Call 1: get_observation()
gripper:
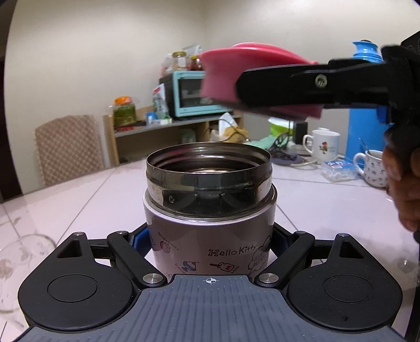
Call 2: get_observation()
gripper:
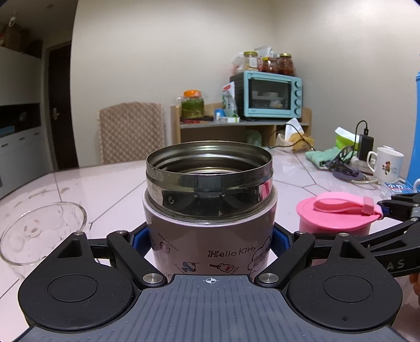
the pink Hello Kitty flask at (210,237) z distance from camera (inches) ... 3.2
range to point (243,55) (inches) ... 42.5
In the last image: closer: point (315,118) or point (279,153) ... point (279,153)
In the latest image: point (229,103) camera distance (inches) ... 46.9
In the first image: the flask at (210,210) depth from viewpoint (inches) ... 3.2
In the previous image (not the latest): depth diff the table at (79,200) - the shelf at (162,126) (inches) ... -26.4
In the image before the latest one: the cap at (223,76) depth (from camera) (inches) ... 3.7
